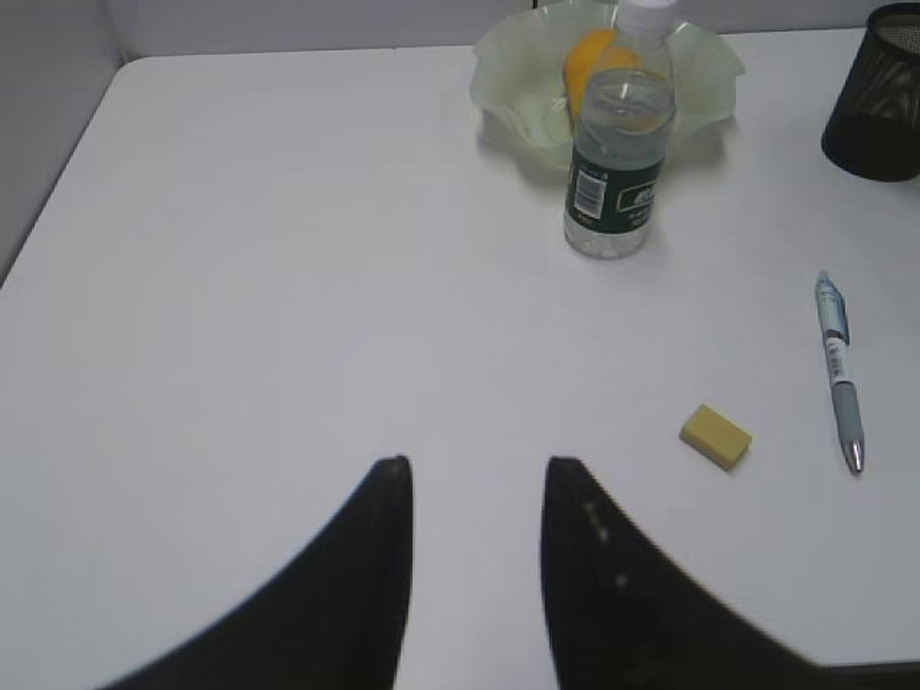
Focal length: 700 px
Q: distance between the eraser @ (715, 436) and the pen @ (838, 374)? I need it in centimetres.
around 9.1 cm
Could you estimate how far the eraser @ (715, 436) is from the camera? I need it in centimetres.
around 38.5 cm
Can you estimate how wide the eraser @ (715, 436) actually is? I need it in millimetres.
around 23 mm
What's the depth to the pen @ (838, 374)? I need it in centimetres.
around 41.2 cm
